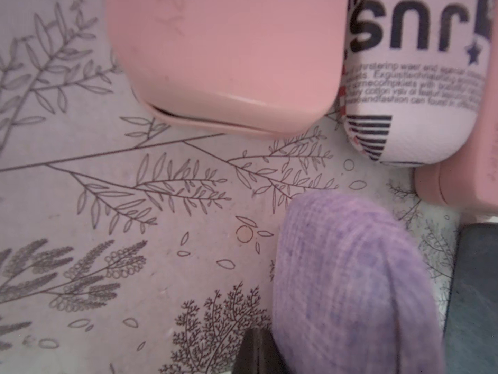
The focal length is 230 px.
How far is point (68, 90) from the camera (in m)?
0.075
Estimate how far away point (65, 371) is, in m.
0.081
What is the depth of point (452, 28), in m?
0.085
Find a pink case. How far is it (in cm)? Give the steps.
Pixel: (229, 60)
Endpoints: (120, 63), (341, 63)
Apparent size = 341 − 120 = 221 px
Actual size ≈ 6.3 cm
Distance = focal length × actual size / apparent size = 230 × 6.3 / 221 = 6.6 cm
